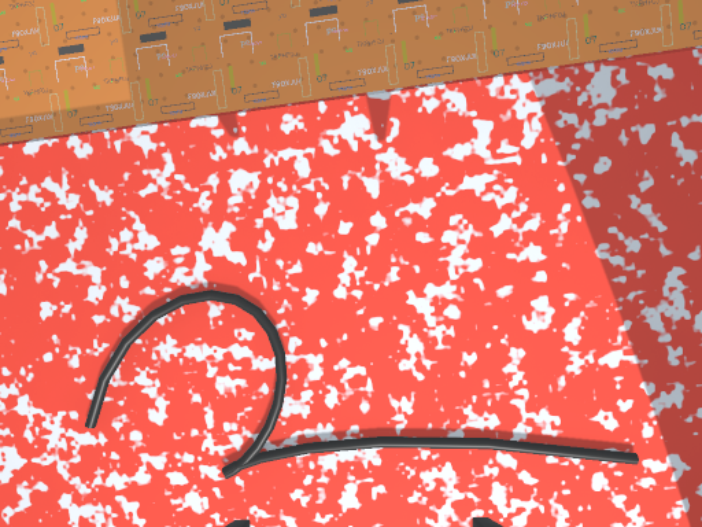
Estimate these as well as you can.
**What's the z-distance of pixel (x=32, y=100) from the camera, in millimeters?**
Approximately 1056 millimeters

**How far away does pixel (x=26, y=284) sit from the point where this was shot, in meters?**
Approximately 0.27 meters

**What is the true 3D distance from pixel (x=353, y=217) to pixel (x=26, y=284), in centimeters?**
Approximately 18 centimeters

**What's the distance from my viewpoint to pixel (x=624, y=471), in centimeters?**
Approximately 26 centimeters

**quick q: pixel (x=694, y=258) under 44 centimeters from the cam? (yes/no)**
Yes

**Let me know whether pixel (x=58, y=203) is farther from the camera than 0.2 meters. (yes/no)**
Yes

